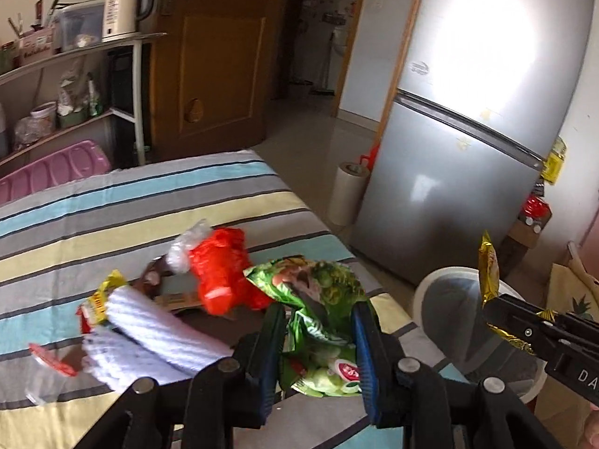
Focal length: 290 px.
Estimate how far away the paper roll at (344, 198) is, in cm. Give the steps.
Real size ~ 28.0 cm
Endpoints: (335, 225), (356, 163)
Size in the image = sqrt((356 - 335)**2 + (225 - 163)**2) = 65 px
Distance = focal length * real size / size in the image = 290 * 28.0 / 65 = 124.9 cm
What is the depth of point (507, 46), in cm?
48.9
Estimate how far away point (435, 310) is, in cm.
43.5
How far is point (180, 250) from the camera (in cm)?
25.5
